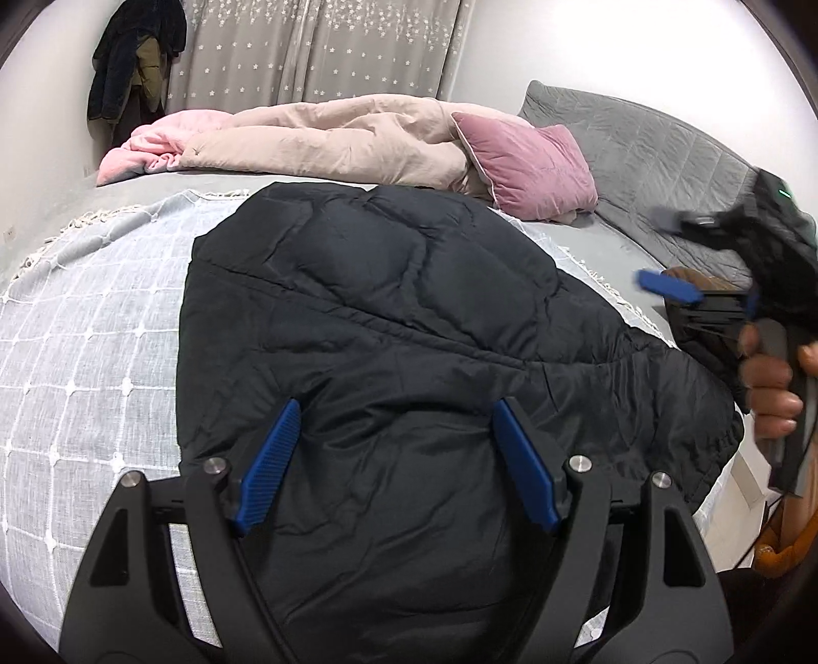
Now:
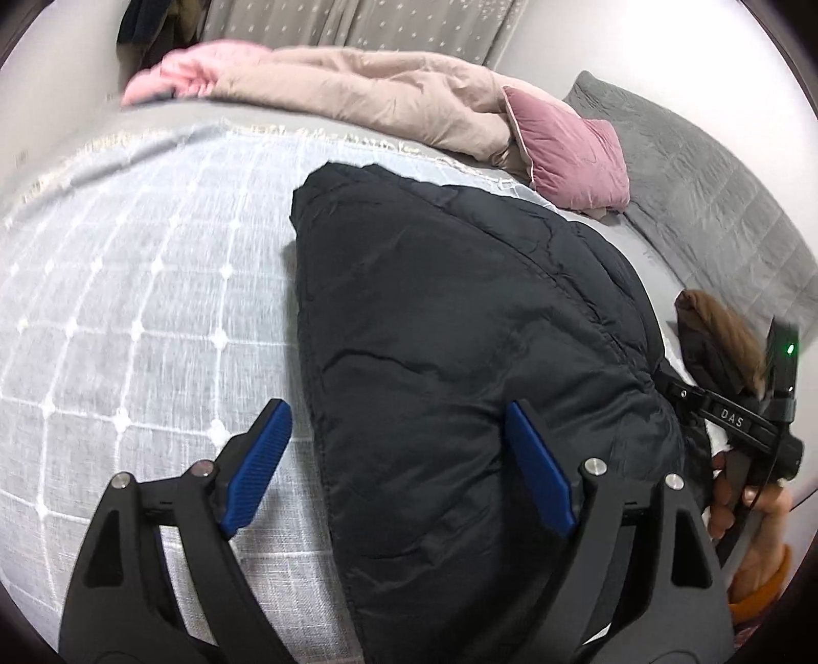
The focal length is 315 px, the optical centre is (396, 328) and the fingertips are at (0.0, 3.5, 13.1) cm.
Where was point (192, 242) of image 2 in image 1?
[170, 306]
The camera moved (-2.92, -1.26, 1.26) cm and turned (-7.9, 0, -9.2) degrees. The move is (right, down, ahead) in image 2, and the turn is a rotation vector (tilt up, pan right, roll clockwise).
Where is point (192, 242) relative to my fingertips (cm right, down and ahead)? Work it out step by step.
In image 1: (170, 306)
Lens distortion: too large to triangulate
Depth by eye ~ 20.6 cm
Right of the camera ~ -16.3 cm
Down from the camera ~ -6.9 cm
From the fingertips = (right, down, depth) - fingertips = (-16.3, -6.9, 20.6) - (0.0, 3.5, 13.1) = (-16.3, -10.4, 7.5) cm
Between the fingers? no
